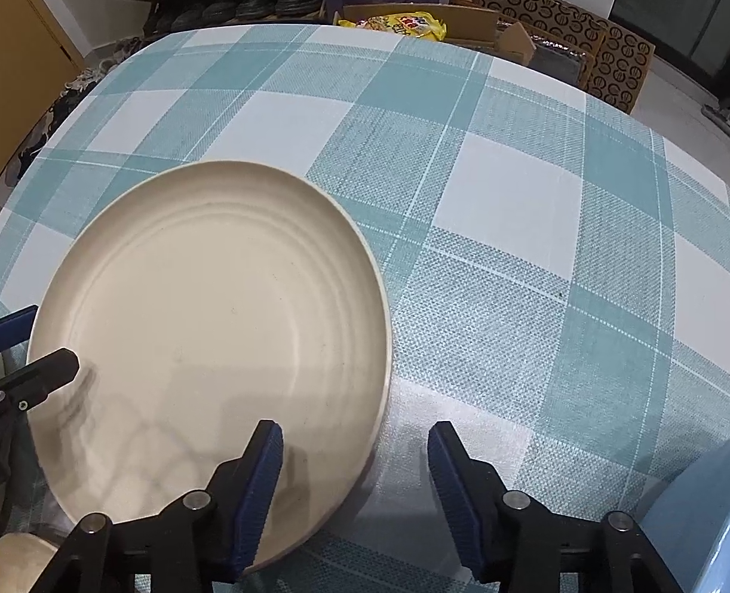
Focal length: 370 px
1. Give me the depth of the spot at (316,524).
About 11.0 centimeters
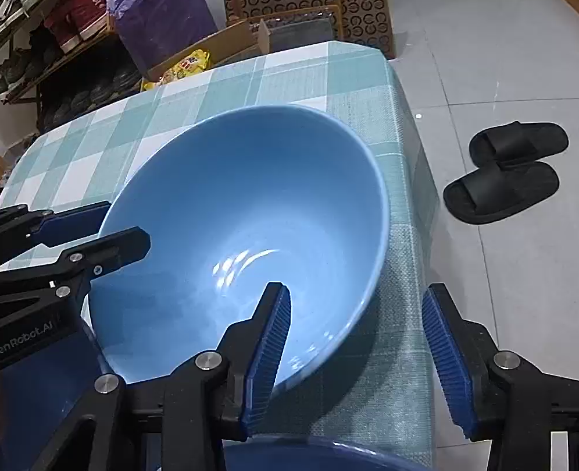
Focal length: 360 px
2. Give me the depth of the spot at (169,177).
About 22.1 centimeters
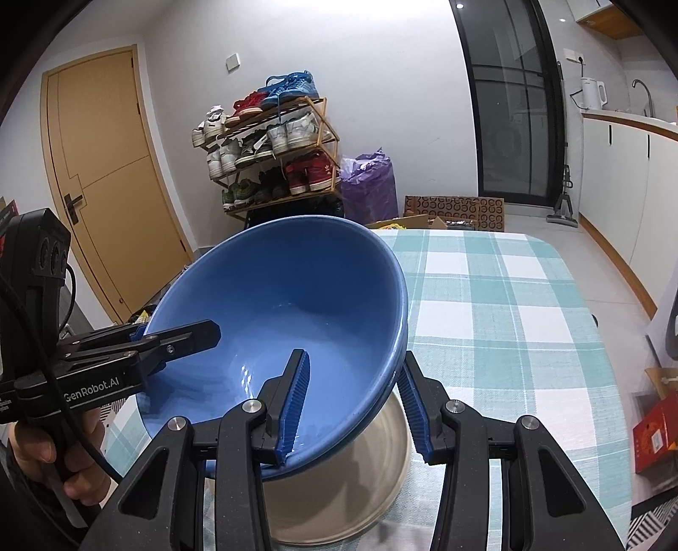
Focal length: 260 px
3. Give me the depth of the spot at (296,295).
About 20.4 centimeters
